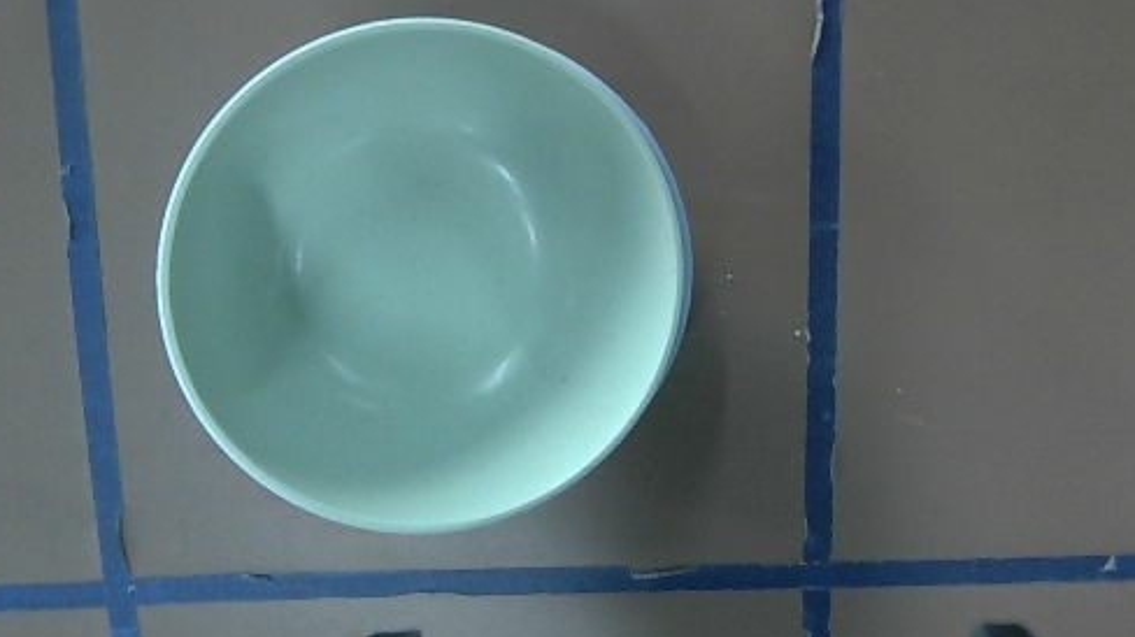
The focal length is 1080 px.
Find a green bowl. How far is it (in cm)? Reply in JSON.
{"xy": [424, 247], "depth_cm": 33.8}
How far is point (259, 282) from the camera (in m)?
0.314
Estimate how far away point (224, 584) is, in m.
0.371
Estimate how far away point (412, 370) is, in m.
0.341
